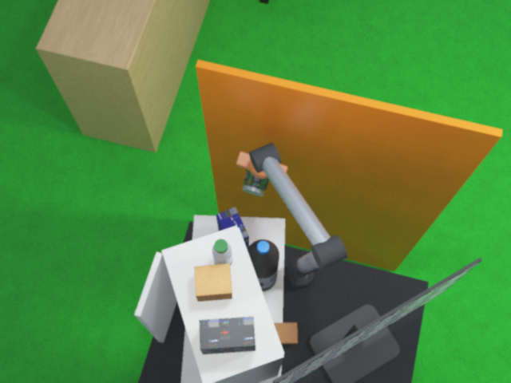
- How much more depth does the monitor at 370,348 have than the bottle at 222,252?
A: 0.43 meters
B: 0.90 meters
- A
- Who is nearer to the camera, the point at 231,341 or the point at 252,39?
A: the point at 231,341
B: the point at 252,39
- A
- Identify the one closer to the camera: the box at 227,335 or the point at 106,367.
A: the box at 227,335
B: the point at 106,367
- A
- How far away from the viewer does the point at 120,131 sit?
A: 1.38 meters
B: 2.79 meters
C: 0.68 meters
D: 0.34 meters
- B
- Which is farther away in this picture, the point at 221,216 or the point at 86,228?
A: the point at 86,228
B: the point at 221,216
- A
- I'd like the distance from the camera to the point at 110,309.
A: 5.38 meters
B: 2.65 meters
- B
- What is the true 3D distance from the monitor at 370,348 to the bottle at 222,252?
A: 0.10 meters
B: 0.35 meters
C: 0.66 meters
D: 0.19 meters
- C
